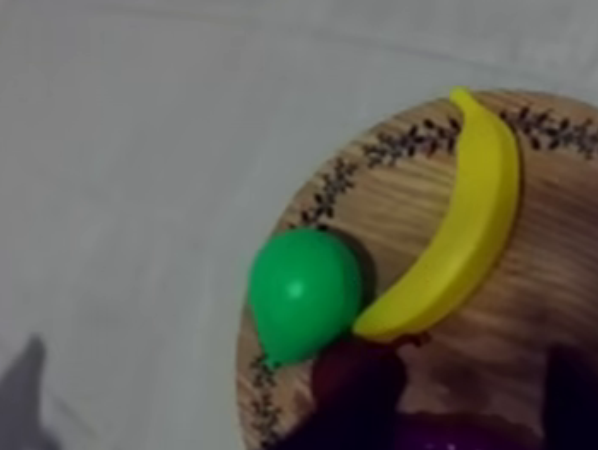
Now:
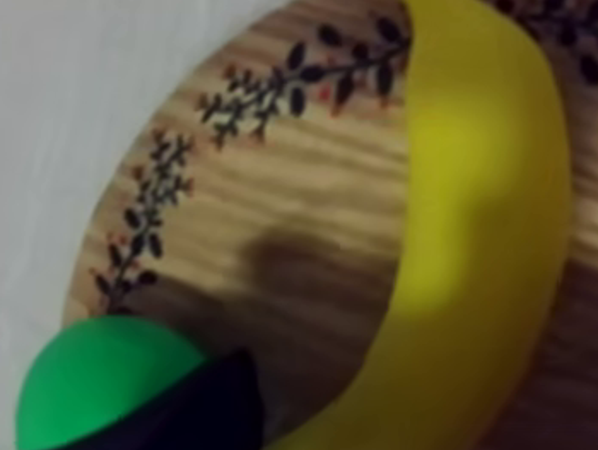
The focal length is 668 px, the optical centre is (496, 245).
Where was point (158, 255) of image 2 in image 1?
[330, 217]
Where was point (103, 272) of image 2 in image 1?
[295, 224]
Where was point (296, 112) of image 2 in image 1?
[410, 155]
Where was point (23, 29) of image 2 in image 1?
[255, 102]
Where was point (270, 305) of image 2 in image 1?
[384, 242]
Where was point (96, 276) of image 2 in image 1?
[290, 225]
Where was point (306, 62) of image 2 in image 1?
[417, 134]
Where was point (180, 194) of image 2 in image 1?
[347, 188]
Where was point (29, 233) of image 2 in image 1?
[244, 209]
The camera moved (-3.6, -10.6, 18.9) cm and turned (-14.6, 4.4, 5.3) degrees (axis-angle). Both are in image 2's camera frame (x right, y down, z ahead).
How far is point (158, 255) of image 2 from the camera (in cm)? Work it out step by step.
Match in image 1: (330, 217)
Lens distortion: too large to triangulate
Estimated depth ≈ 17.6 cm
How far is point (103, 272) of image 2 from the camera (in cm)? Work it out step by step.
Match in image 1: (295, 224)
Lens distortion: too large to triangulate
Estimated depth ≈ 17.9 cm
